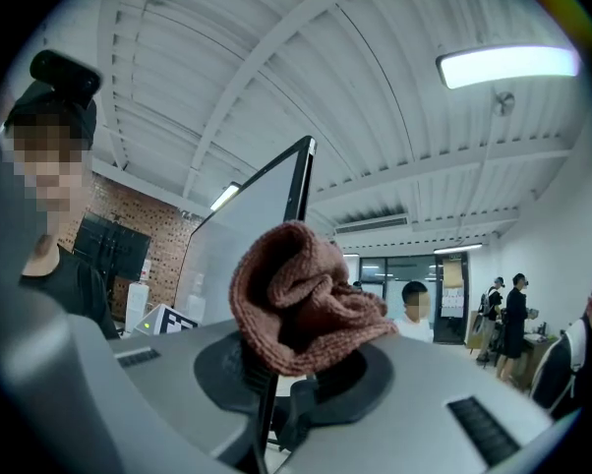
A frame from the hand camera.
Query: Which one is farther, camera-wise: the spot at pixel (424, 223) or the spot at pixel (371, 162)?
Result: spot at pixel (424, 223)
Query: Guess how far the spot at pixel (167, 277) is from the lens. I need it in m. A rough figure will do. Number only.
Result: 2.2
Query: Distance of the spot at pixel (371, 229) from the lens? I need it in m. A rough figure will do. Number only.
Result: 2.4
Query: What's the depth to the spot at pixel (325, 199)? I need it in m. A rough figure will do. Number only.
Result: 2.1
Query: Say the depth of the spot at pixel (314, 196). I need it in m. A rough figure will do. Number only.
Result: 2.3
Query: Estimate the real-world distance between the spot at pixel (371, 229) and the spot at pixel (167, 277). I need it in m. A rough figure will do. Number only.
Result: 3.9
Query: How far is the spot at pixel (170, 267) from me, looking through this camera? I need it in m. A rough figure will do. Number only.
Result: 2.3
